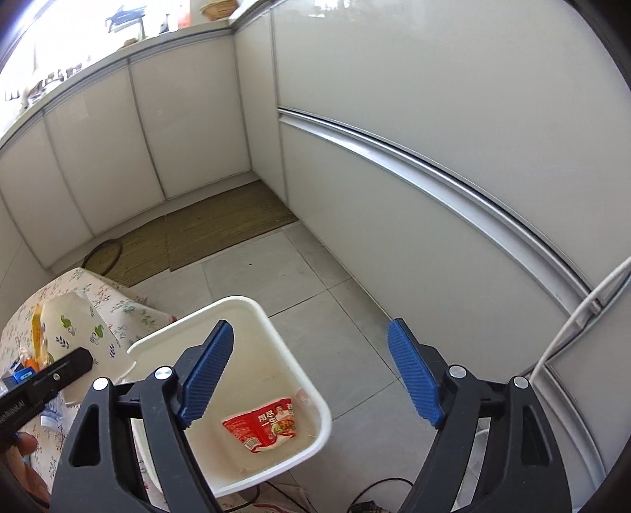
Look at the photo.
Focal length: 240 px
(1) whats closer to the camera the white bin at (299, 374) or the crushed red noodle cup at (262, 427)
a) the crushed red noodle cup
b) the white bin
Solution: b) the white bin
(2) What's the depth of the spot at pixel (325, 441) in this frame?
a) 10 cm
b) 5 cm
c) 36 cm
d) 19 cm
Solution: d) 19 cm
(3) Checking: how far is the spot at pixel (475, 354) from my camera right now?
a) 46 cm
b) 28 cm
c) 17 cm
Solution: b) 28 cm
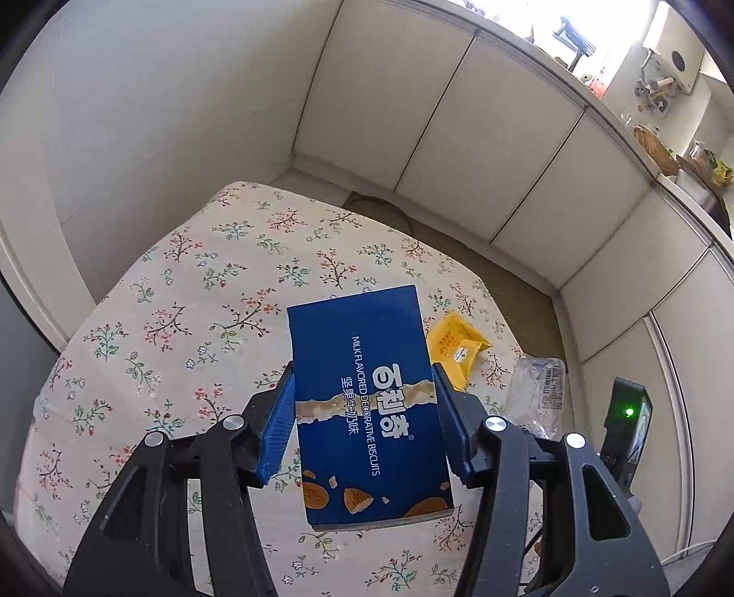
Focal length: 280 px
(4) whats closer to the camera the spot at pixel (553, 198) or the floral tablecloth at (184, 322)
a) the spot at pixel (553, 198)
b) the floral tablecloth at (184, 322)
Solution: b) the floral tablecloth at (184, 322)
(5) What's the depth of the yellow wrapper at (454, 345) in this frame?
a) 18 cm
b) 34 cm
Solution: b) 34 cm
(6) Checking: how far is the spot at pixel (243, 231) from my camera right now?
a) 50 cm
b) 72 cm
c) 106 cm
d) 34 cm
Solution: d) 34 cm
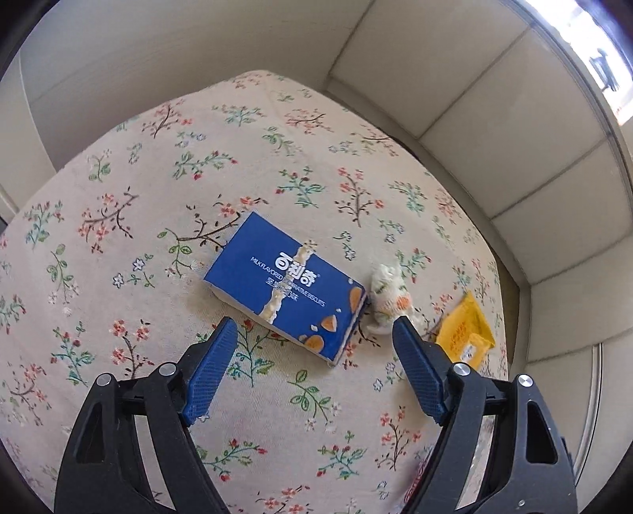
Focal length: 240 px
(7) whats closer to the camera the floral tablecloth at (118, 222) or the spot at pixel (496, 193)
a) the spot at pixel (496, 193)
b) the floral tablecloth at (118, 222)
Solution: b) the floral tablecloth at (118, 222)
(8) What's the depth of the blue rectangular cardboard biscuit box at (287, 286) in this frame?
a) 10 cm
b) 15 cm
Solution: b) 15 cm
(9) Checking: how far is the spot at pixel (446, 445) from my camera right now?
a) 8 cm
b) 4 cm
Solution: b) 4 cm
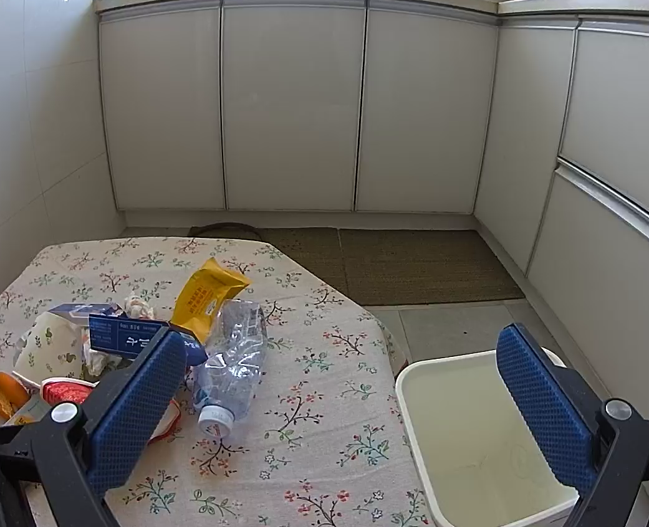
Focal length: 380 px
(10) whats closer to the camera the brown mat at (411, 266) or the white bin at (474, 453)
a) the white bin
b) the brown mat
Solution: a) the white bin
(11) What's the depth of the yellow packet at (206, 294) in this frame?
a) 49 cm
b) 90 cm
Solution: a) 49 cm
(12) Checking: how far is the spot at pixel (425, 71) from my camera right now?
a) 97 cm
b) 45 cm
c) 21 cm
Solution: a) 97 cm
